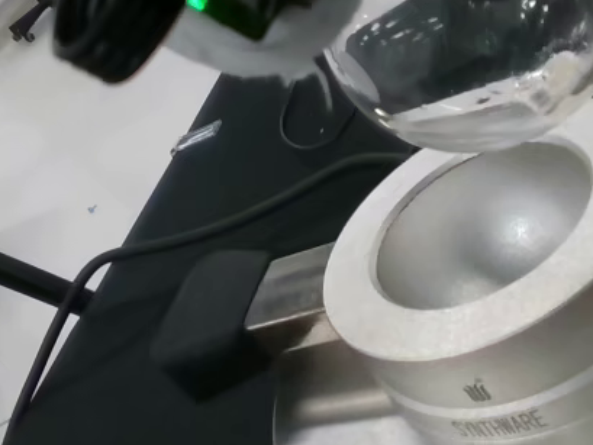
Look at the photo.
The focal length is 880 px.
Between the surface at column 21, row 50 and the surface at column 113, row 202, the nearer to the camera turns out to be the surface at column 113, row 202.
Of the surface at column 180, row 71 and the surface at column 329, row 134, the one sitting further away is the surface at column 180, row 71.
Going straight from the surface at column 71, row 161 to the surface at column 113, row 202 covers 67cm.
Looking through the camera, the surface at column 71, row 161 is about 361cm away.
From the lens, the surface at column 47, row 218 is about 329cm away.
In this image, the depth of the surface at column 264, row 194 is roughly 55cm.
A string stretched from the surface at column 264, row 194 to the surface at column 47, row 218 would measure 289cm.
